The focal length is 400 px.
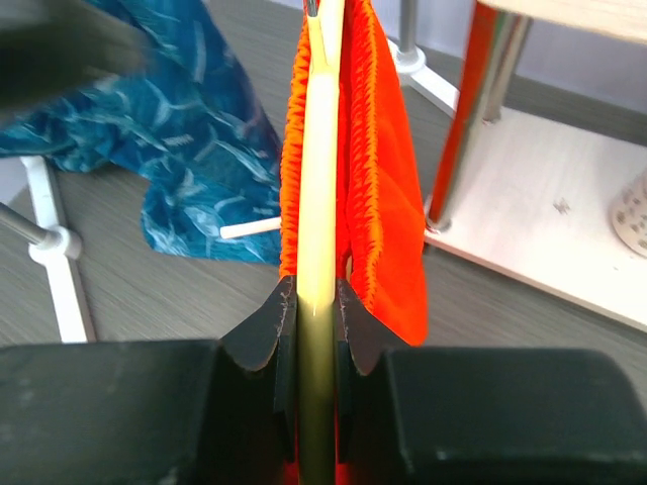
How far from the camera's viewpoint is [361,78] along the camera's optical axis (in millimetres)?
179

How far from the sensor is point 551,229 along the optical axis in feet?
1.33

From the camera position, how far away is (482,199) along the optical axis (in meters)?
0.43

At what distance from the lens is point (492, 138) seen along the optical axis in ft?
1.51

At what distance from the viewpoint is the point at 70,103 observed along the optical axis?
1.246 ft

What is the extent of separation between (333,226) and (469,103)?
0.18 metres

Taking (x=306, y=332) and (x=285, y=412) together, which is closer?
(x=285, y=412)

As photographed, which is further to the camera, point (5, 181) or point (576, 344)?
point (5, 181)

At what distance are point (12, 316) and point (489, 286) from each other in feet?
2.00

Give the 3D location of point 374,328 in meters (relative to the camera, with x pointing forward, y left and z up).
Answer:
(0.095, -0.012, -0.021)

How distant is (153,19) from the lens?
9.87 inches

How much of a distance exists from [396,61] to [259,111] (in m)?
0.32

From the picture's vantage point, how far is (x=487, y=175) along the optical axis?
0.44m

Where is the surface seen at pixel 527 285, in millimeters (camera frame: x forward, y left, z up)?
(449, -231, -50)

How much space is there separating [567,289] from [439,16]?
1.435 feet

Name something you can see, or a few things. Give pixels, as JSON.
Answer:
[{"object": "thin yellow hanger", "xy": [321, 182]}]

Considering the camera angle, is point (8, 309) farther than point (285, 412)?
Yes

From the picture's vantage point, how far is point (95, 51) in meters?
0.12
